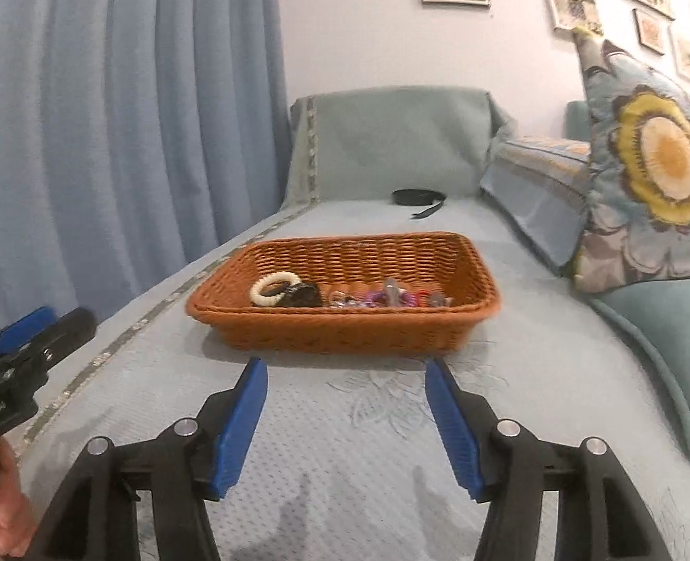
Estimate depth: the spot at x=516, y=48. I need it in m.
0.958
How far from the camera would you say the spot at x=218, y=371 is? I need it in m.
0.286
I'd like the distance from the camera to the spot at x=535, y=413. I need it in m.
0.200
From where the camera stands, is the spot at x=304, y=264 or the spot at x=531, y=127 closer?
spot at x=304, y=264
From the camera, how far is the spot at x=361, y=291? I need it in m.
0.388
